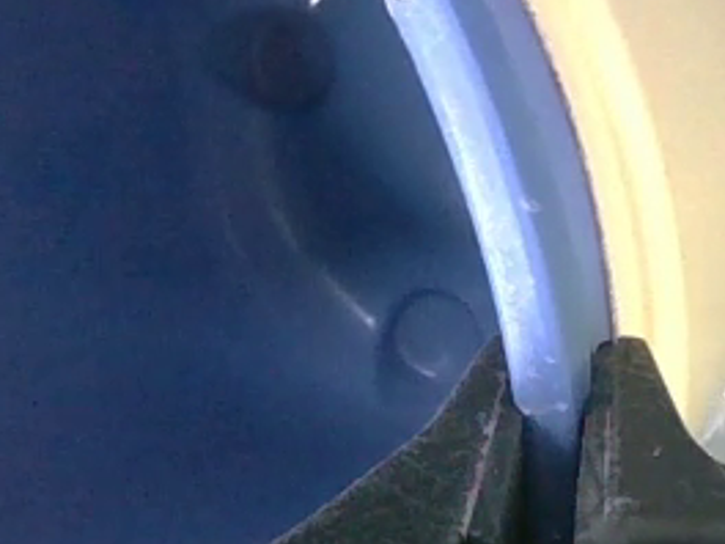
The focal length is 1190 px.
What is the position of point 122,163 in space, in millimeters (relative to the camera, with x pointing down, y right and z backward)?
(-30, -62, -339)

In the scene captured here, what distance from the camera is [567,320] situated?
0.118 metres

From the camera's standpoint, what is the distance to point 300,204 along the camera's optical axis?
1.194 ft

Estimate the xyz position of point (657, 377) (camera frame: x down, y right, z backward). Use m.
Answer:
(0.011, 0.030, -0.118)

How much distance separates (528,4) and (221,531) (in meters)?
0.222

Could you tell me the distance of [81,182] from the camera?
33.3 centimetres

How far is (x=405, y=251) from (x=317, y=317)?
0.032 m

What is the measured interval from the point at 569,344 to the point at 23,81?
231 mm

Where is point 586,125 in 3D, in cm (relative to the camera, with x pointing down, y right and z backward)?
(-1.7, 2.5, -13.3)

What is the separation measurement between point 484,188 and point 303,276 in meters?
0.249

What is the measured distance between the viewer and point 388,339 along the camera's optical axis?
14.36 inches

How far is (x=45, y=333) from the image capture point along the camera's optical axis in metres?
0.327

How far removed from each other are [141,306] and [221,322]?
0.073 ft

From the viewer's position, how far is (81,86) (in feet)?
1.074

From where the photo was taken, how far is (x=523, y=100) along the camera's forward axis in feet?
0.392

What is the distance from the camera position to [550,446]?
101 millimetres

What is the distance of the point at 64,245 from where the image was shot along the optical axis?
1.087 ft
